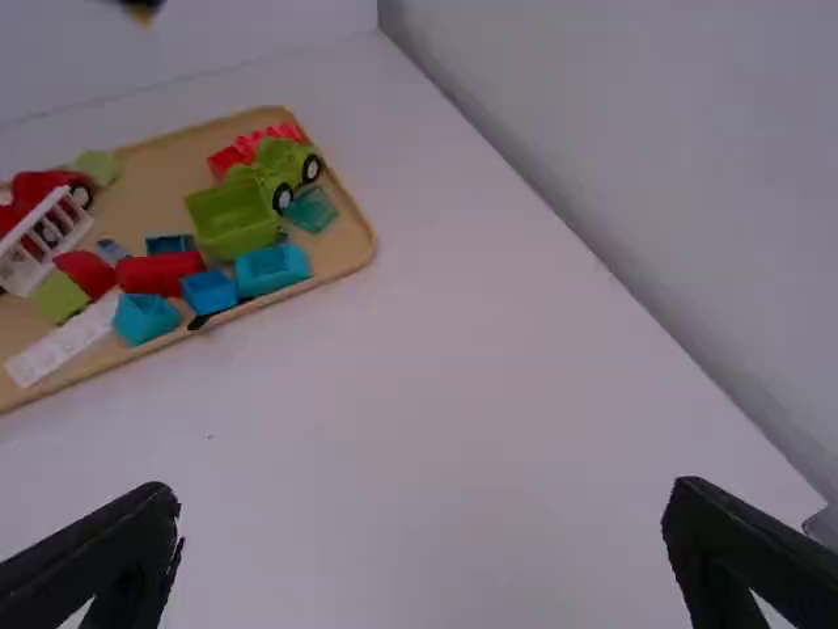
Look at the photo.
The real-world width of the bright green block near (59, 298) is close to 34 millimetres.
